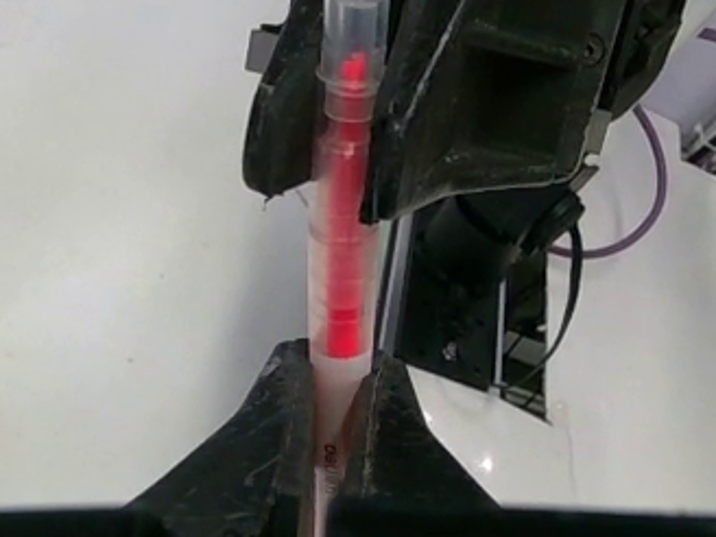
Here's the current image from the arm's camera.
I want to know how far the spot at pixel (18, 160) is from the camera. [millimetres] Approximately 540 millimetres.
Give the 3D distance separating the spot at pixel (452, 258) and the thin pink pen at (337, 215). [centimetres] Approximately 45.9 centimetres.
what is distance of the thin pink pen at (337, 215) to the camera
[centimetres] Approximately 12.1 centimetres.
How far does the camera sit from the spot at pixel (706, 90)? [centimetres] Approximately 80.6 centimetres.
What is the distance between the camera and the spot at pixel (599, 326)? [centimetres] Approximately 64.9 centimetres.
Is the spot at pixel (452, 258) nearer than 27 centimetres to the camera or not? No.
